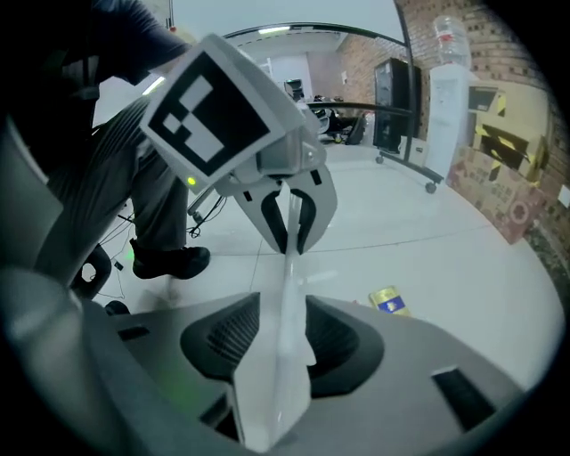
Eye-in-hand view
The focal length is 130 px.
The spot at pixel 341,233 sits 0.39 m from the camera.
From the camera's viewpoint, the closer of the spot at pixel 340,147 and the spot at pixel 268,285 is the spot at pixel 268,285.
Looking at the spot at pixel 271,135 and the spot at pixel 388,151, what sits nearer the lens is the spot at pixel 271,135.
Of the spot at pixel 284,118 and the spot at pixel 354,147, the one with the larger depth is the spot at pixel 354,147.
